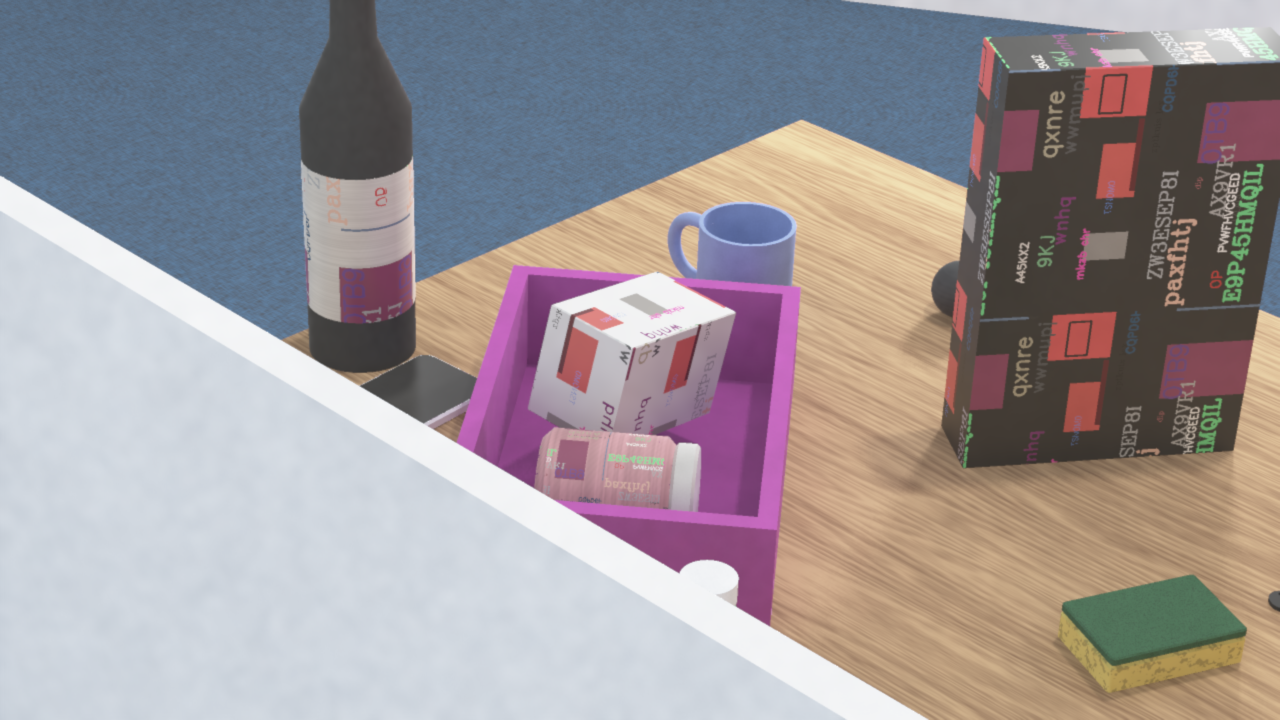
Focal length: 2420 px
If I'm looking through this camera, how far away is the sponge located at (1151, 633)?
a. 4.6 ft
b. 13.7 ft
c. 2.7 ft
d. 8.0 ft
-> a.
Length of the straight line joining the sponge located at (1151, 633) and the box located at (1113, 244)?
a. 1.5 ft
b. 0.9 ft
-> b.
Compute the depth of the point at (658, 54) in camera coordinates.
a. 14.2 ft
b. 22.8 ft
c. 36.8 ft
-> a.
Say whether the point at (124, 274) sits closer to the lens than the box located at (1113, 244) does.
a. No
b. Yes
-> b.
Does the camera see the point at (931, 187) from a shorter distance than the point at (749, 269)?
a. No
b. Yes
-> a.
Camera distance of the point at (890, 39)?
a. 6.6 ft
b. 31.6 ft
c. 3.0 ft
d. 14.5 ft
-> d.
How far from the camera would you say the point at (49, 386) is?
a. 3.8 ft
b. 5.8 ft
-> a.
